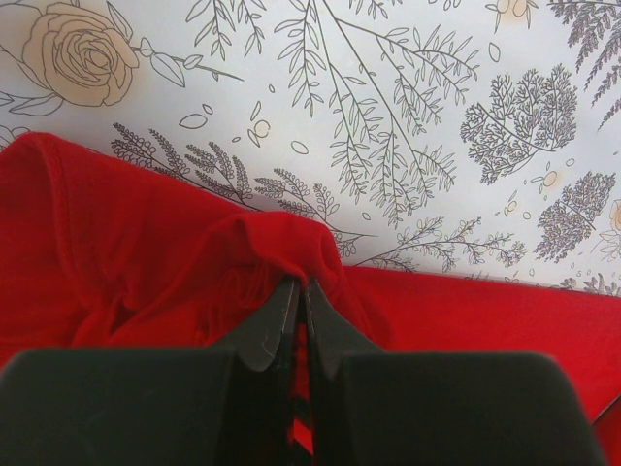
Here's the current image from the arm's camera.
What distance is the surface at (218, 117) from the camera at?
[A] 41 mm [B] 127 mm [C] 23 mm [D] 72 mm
[B]

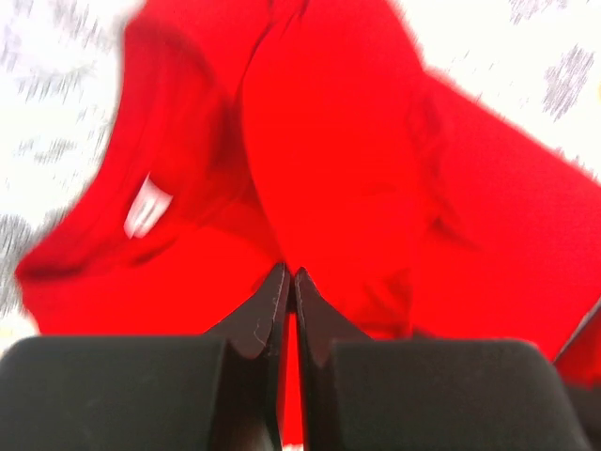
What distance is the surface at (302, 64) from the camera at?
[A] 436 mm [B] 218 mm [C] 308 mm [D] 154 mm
[B]

